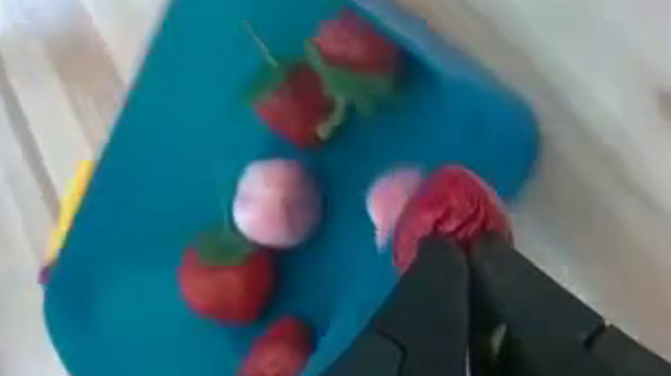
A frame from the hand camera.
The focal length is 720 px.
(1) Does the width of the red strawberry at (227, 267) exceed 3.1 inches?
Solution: No
